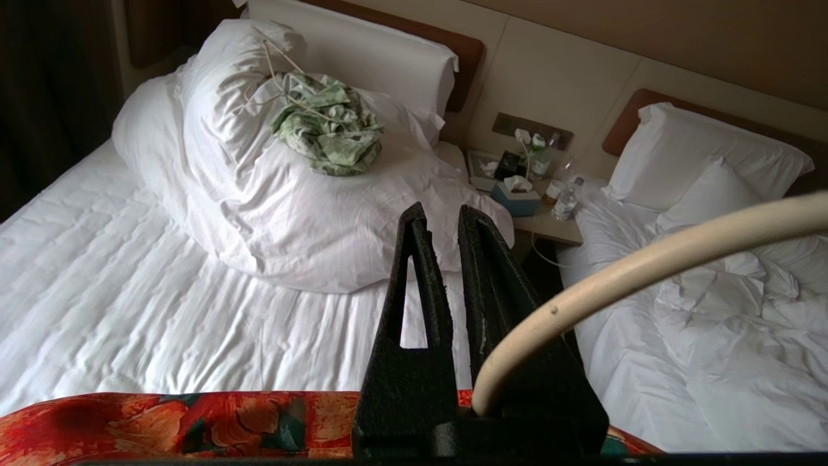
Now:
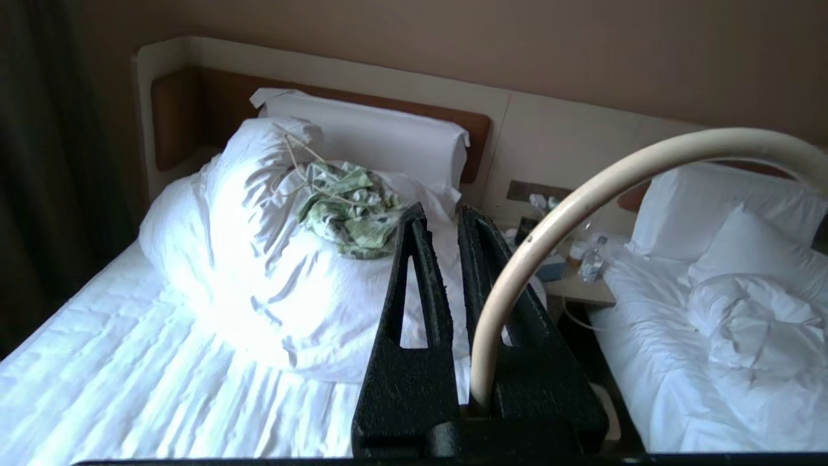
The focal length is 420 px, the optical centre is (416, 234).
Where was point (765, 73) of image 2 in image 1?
[772, 22]
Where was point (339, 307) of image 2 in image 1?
[307, 220]
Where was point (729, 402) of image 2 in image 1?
[664, 339]
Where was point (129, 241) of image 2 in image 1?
[102, 138]
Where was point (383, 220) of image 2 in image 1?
[356, 138]
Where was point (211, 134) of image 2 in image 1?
[190, 33]
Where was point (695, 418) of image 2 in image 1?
[631, 350]
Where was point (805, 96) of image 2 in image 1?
[807, 51]
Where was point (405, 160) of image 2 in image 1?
[391, 80]
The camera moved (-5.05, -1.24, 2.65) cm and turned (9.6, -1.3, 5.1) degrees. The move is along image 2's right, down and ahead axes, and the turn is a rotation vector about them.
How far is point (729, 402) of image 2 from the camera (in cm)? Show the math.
In image 1: (664, 339)
Lens distortion: small
Corrected for the turn = (664, 339) rotated by (-9.6, 1.3, -5.1) degrees = (703, 395)
Parallax in x = 703 - 729 = -26 px
Pixels from centre = 703 - 416 = 287 px
Depth = (focal length * move right - pixels from centre * move ahead) / parallax = (420 * (-5.05) - 287 * 2.65) / (-26) = (-2121 - 760.55) / (-26) = -2881.55 / (-26) = 110.8 cm
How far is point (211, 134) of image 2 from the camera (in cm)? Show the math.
In image 1: (190, 33)
Lens distortion: small
Corrected for the turn = (190, 33) rotated by (-9.6, 1.3, -5.1) degrees = (202, 134)
Parallax in x = 202 - 211 = -9 px, too small to triangulate
Depth by eye: about 159.9 cm
